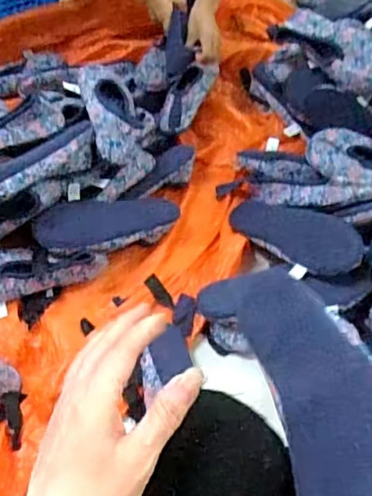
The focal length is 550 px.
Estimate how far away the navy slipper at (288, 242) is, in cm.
91.2
